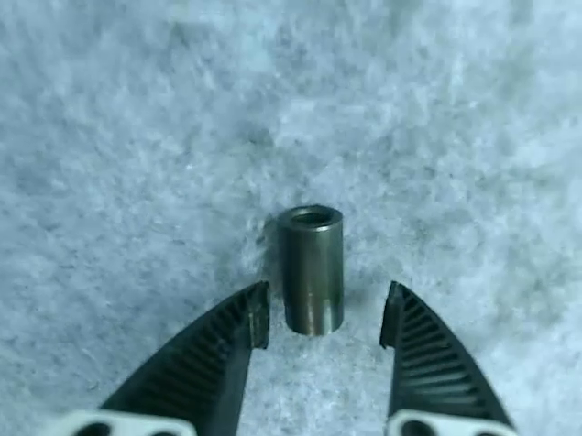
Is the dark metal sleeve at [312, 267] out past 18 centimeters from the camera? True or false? False.
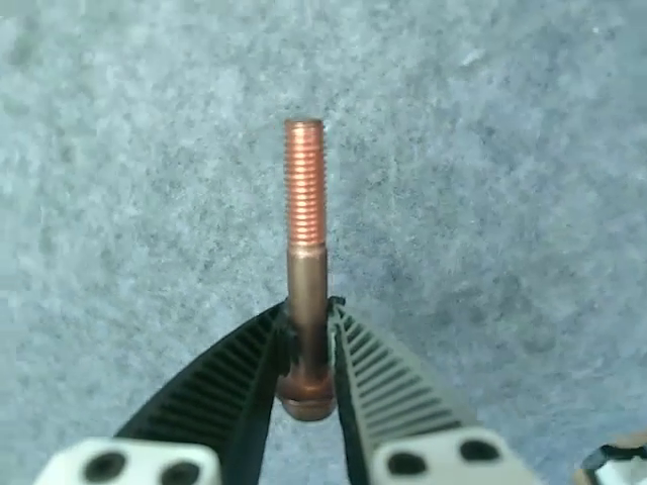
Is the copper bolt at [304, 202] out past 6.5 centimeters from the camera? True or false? True.
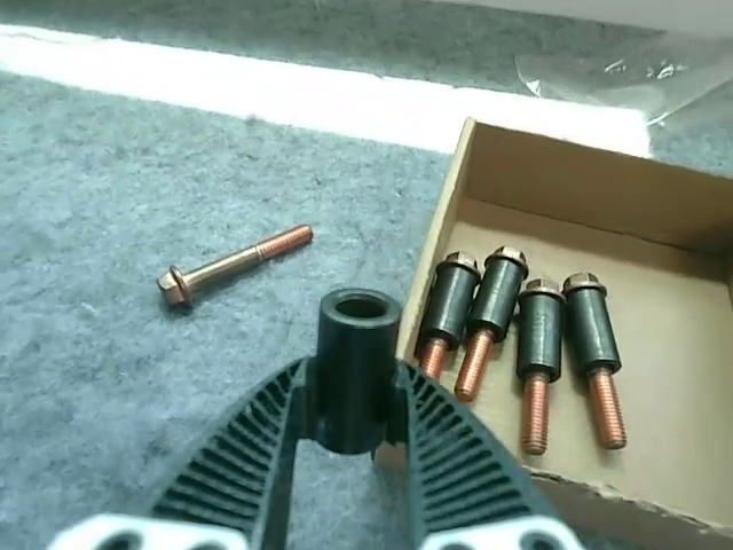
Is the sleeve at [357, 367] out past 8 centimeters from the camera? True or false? True.
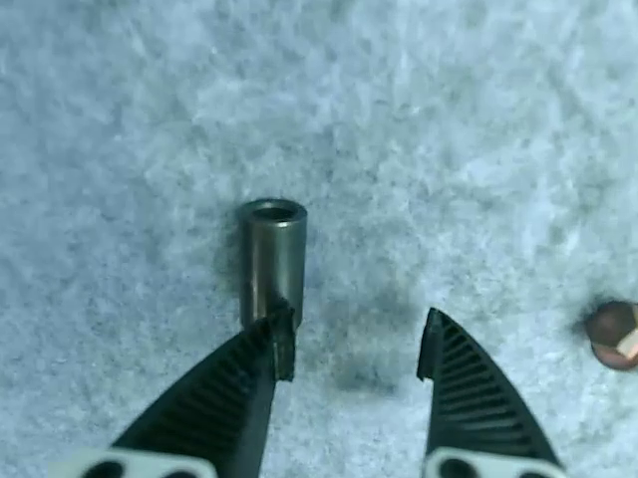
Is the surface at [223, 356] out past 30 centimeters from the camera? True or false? False.
